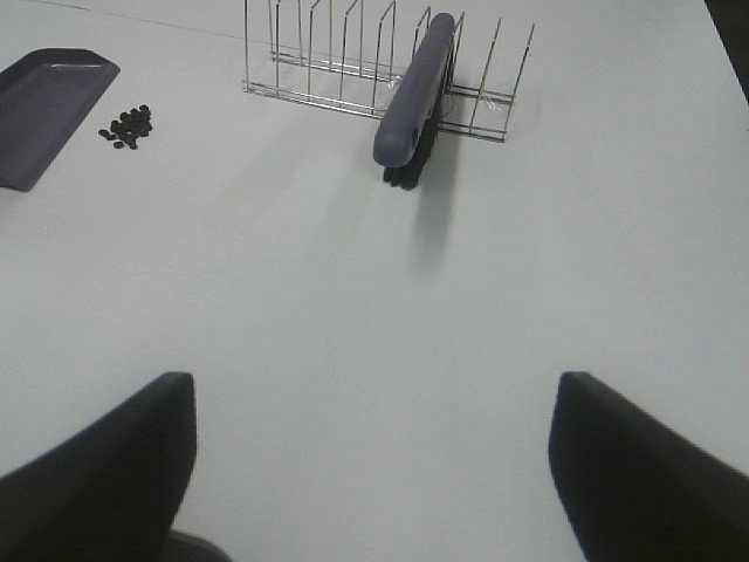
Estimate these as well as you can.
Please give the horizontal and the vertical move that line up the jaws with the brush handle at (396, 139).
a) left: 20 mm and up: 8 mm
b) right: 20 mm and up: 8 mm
b)
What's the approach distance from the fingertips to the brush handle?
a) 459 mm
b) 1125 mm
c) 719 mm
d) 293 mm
d)
